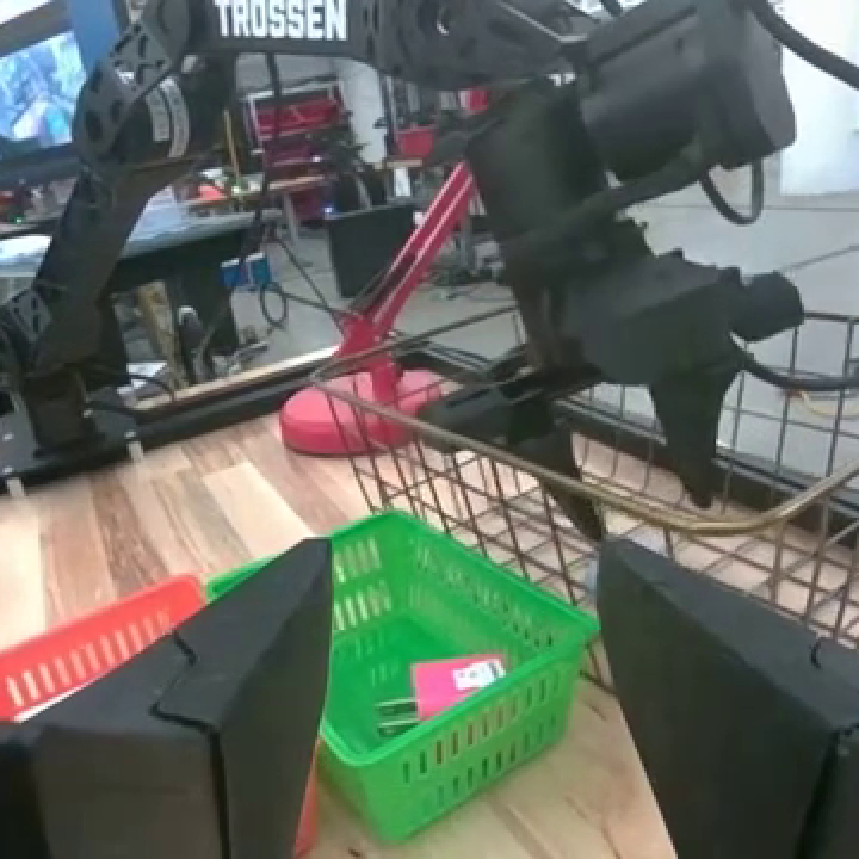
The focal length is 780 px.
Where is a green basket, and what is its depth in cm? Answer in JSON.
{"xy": [430, 604], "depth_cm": 39.5}
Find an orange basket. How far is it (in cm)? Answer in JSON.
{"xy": [17, 681], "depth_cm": 33.8}
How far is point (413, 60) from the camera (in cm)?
33.8
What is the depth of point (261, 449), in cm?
68.1
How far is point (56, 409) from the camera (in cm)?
68.8
